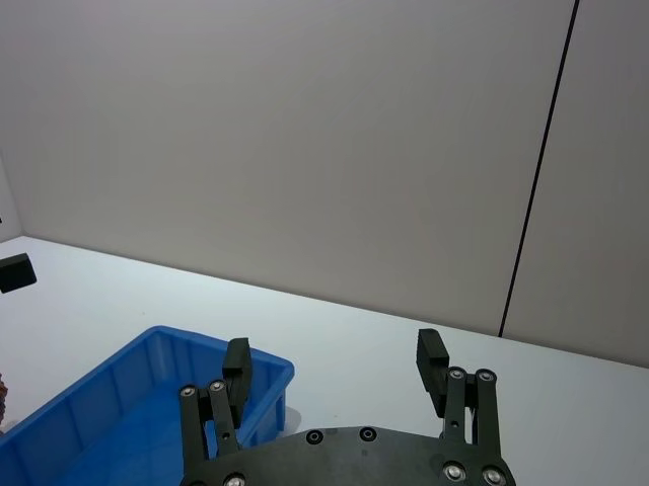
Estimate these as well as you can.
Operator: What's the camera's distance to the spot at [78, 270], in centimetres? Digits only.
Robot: 71.1
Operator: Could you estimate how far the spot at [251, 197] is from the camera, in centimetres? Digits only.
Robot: 62.9
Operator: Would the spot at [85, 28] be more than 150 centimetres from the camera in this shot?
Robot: no
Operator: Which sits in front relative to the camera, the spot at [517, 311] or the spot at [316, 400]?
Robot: spot at [316, 400]
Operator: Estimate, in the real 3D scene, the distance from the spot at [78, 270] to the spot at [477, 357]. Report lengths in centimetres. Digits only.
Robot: 67.5
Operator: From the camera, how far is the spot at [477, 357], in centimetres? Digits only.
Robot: 51.5
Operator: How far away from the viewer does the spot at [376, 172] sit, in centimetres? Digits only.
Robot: 54.1
